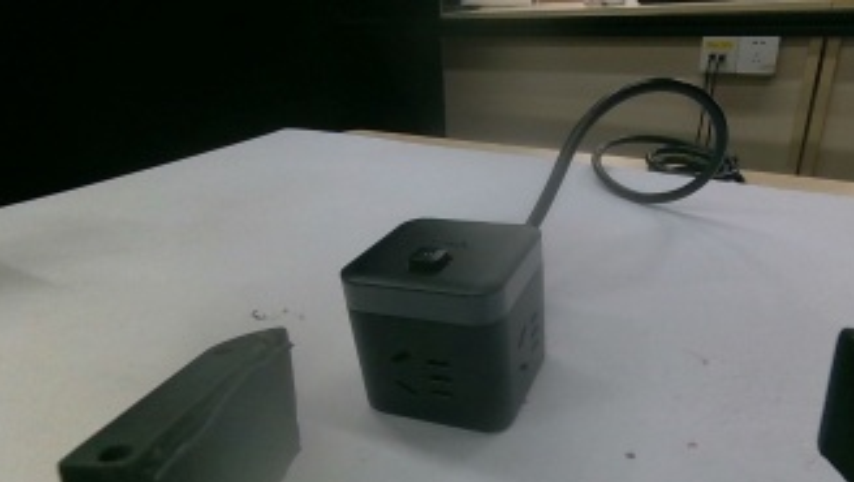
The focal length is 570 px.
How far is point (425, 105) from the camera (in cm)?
134.7
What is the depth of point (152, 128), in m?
0.784
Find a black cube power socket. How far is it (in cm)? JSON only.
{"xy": [446, 282], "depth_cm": 18.1}
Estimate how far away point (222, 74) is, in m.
0.884
